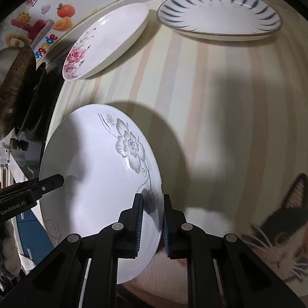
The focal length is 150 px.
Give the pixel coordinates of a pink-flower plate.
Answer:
(104,42)

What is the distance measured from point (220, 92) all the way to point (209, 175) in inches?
3.21

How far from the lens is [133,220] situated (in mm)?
77

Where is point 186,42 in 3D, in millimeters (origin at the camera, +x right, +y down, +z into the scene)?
(43, -145, 146)

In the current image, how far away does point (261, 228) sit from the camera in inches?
3.63

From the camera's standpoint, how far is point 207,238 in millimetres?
61

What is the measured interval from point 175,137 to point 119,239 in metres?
0.102

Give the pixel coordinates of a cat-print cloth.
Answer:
(289,225)

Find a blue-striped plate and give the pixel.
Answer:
(218, 18)

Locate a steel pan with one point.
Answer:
(2, 90)

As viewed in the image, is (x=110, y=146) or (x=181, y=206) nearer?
(x=181, y=206)

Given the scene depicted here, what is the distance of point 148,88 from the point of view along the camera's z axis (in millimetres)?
160

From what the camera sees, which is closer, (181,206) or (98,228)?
(181,206)

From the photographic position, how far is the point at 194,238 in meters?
0.062

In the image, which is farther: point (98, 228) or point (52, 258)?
point (98, 228)

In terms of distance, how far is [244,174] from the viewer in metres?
0.108

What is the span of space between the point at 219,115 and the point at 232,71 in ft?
0.182

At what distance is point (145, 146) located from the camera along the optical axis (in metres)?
0.102

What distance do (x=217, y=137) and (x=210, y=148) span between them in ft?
0.041

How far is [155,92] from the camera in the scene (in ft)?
0.511

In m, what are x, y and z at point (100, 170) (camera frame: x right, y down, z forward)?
(-0.060, 0.018, 0.156)

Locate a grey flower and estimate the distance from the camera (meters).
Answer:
(130, 144), 0.136 meters
